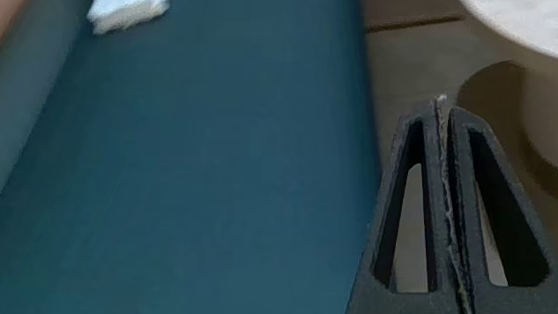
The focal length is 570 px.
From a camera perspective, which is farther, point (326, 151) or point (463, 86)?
point (463, 86)

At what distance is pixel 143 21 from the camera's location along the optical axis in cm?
110.2

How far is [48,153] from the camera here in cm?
88.9

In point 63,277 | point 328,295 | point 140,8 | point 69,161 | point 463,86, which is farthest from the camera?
point 463,86

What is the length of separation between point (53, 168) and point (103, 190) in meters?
0.105

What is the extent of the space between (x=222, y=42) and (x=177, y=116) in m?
0.181

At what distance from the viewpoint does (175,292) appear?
665 mm

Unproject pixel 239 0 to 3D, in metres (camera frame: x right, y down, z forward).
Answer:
(-0.068, -0.288, 1.080)

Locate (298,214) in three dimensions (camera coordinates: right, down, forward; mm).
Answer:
(26, 69, 702)

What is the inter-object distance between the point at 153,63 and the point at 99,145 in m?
0.188

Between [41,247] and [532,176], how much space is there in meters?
0.959

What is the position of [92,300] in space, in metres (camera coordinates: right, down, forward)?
(-0.200, 0.157, 0.684)

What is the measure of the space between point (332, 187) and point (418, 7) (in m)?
1.118

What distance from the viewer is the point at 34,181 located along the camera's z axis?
852 mm

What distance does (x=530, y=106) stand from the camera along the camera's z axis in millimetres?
1128

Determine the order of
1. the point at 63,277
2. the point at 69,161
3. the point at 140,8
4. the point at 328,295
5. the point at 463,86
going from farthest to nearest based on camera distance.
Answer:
the point at 463,86 > the point at 140,8 > the point at 69,161 > the point at 63,277 > the point at 328,295

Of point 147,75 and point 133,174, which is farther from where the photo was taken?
point 147,75

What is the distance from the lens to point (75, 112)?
0.944 metres

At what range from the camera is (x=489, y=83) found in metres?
1.459

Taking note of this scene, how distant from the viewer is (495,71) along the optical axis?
1.487m

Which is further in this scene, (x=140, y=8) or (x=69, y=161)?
(x=140, y=8)

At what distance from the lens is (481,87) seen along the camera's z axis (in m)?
1.454

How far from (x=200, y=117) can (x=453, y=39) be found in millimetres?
1033
